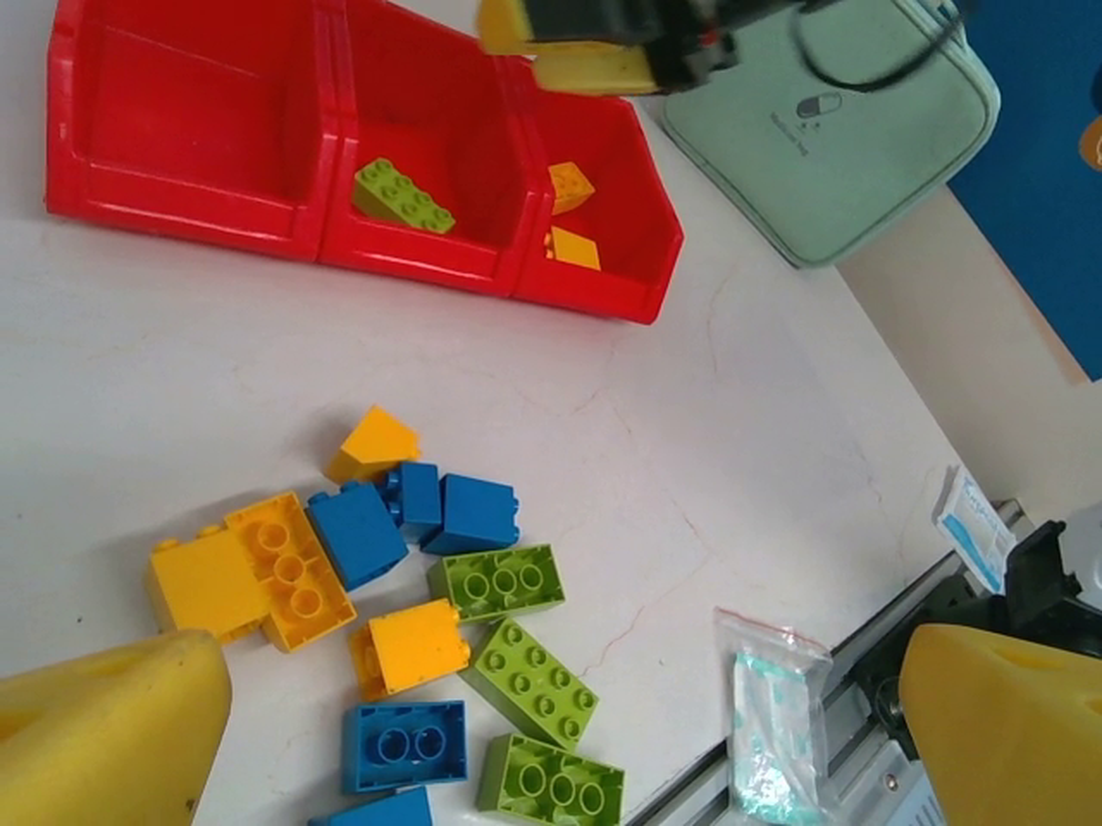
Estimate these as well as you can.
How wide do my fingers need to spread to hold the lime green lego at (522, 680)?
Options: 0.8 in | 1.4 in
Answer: 1.4 in
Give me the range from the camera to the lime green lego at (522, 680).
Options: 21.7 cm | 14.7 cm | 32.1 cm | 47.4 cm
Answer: 32.1 cm
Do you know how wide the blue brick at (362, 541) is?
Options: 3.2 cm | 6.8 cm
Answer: 3.2 cm
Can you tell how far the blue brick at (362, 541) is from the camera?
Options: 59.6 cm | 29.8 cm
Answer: 29.8 cm
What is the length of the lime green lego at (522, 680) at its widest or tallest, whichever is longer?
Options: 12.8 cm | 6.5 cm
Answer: 6.5 cm
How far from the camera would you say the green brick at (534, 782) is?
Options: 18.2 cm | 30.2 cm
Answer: 30.2 cm
